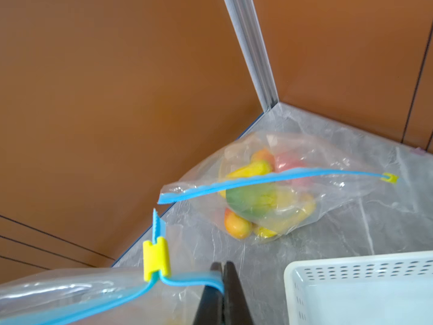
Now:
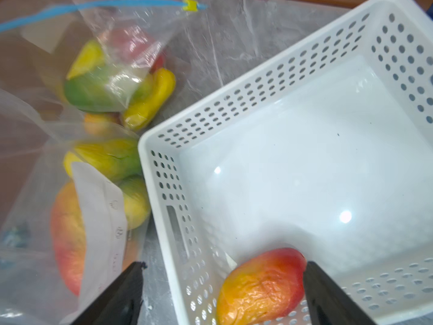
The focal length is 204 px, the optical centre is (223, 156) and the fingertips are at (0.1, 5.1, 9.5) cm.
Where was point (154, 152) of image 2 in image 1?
[294, 283]
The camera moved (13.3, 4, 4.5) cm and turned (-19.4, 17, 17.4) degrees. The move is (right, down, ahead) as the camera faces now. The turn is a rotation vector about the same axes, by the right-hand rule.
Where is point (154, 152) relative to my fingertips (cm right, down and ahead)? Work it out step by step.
Same point in image 1: (294, 283)
Lens distortion: small
With the camera's turn undone = (294, 283) rotated by (19.4, -17, -17.4) degrees = (246, 184)
Shift in x = 246 - 154 = 92 px
Pixels from centre = 246 - 223 = 23 px
Depth = (focal length * move right - pixels from centre * move ahead) / shift = (204 * 13.3 - 23 * 4.5) / 92 = (2713.2 - 103.5) / 92 = 2609.7 / 92 = 28.4 cm
Right of the camera = (x - centre x) * depth / focal length = (154 - 223) * 28.4 / 204 = -9.6 cm
Down from the camera = (y - centre y) * depth / focal length = (152 - 156) * 28.4 / 204 = -0.6 cm
From the fingertips = (right, down, depth) - fingertips = (-9.6, -0.6, 28.4) - (0.1, 5.1, 9.5) = (-9.7, -5.7, 18.9) cm
Between the fingers? no
